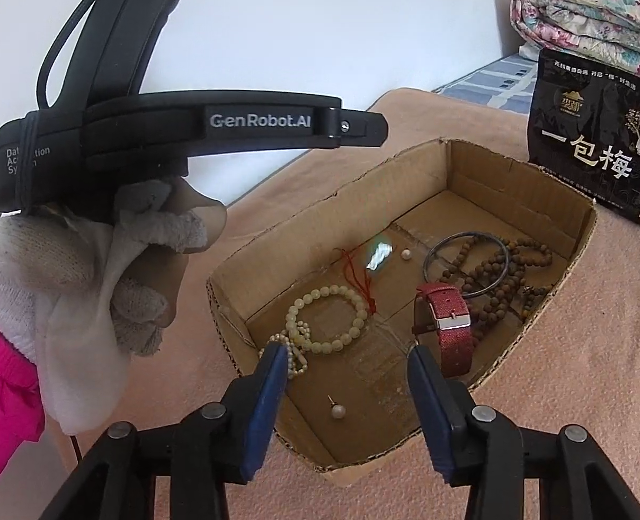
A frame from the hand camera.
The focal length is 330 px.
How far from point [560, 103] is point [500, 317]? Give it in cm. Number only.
25.0

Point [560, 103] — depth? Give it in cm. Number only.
24.8

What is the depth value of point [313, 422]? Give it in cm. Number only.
19.1

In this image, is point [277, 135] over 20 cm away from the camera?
no

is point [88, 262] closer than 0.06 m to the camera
no

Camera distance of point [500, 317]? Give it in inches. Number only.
7.9

